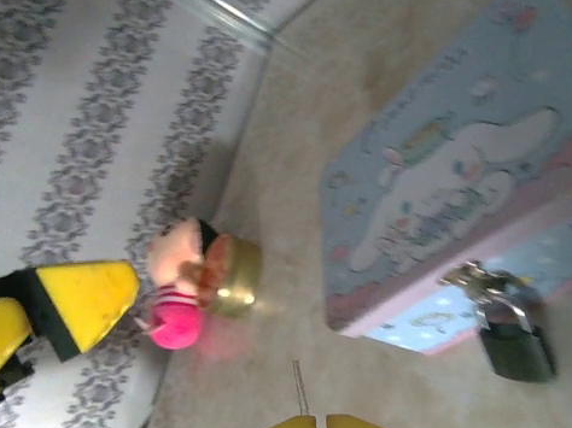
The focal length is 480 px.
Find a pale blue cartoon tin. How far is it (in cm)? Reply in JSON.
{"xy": [484, 198], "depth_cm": 20.3}
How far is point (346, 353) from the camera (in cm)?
37.0
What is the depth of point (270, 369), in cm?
45.9
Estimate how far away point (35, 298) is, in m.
0.225
